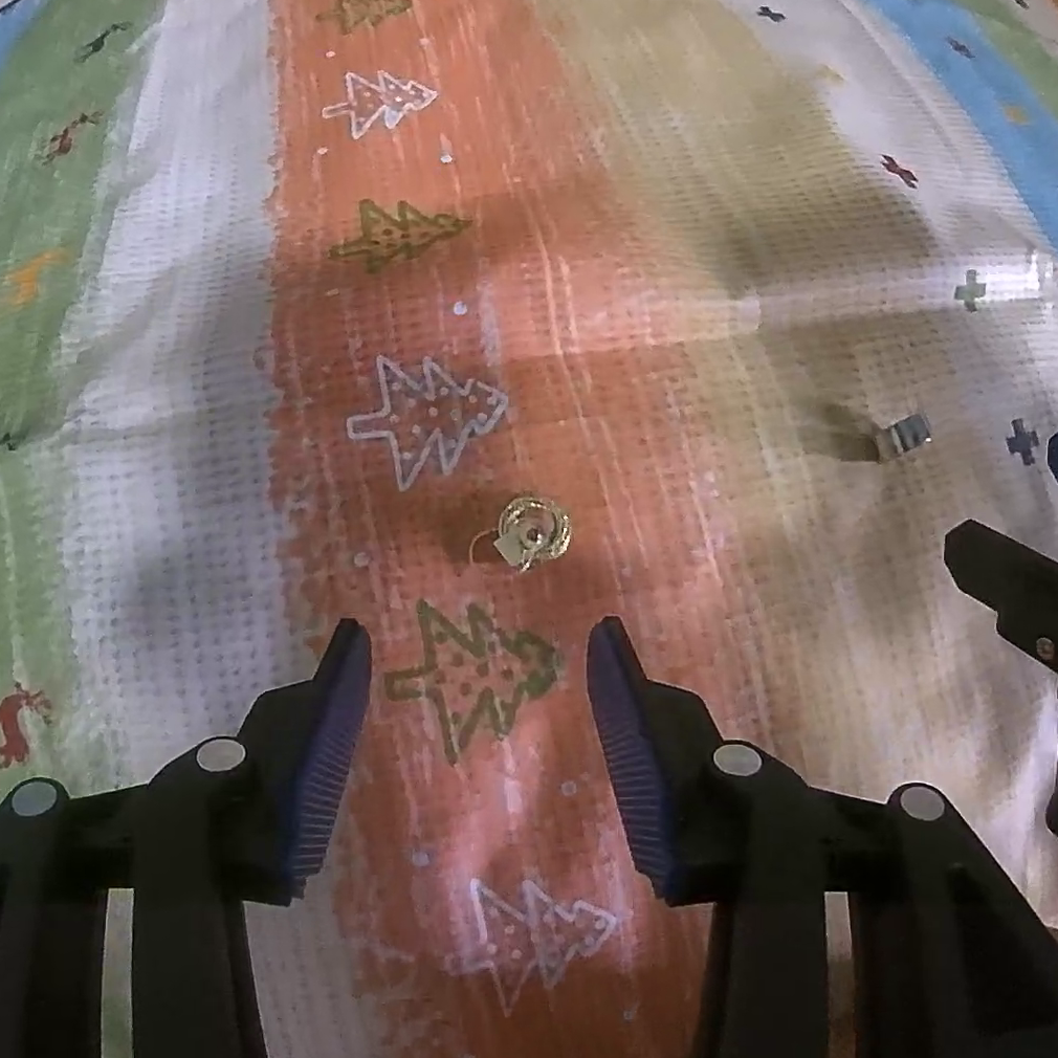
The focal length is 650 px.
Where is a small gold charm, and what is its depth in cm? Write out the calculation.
Pixel: (532, 529)
Endpoints: (505, 559), (558, 506)
Size in pixels = sqrt((558 - 505)**2 + (559 - 506)**2) = 75 px
Real size ~ 1.9 cm
Distance = focal length * real size / size in pixels = 650 * 1.9 / 75 = 16.5 cm
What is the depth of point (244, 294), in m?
0.180
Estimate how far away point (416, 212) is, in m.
0.190
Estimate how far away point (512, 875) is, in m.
0.129
